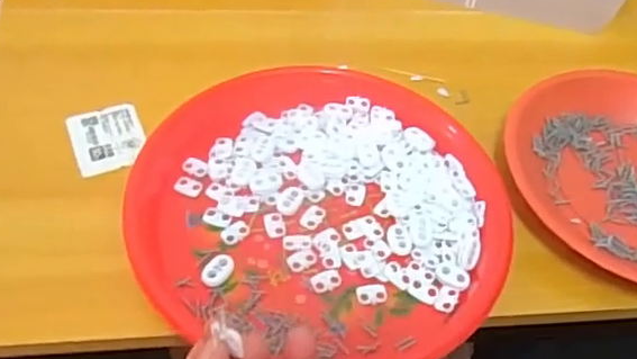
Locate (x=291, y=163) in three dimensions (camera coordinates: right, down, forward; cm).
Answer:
(-1.9, -1.1, 48.1)

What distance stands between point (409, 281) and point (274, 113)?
166mm

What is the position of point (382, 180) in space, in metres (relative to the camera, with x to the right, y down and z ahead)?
(0.045, 0.001, 0.479)

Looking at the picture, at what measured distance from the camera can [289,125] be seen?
499mm

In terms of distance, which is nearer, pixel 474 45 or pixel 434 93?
pixel 434 93

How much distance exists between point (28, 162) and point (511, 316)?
0.381 meters

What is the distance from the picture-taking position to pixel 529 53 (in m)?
0.661

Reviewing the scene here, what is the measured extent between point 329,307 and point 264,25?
1.130ft

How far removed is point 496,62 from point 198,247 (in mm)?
377

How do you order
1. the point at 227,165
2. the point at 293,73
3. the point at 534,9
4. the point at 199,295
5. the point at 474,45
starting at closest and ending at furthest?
the point at 199,295 → the point at 227,165 → the point at 293,73 → the point at 534,9 → the point at 474,45

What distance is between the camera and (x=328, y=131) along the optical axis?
0.498 meters

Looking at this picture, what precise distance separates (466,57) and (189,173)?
0.333 metres

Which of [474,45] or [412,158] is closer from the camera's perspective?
[412,158]

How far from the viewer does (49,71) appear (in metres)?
0.561

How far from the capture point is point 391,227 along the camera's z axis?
45.6 cm

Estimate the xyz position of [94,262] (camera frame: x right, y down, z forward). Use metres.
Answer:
(-0.170, 0.063, 0.533)

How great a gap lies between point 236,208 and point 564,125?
0.259 meters

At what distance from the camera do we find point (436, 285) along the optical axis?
1.432ft

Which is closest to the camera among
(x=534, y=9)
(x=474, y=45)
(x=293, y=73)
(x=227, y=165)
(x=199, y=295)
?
(x=199, y=295)

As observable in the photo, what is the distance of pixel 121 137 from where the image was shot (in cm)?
49.3

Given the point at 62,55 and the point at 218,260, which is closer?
the point at 218,260

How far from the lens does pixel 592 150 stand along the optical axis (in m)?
0.517

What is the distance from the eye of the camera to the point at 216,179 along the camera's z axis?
18.47 inches
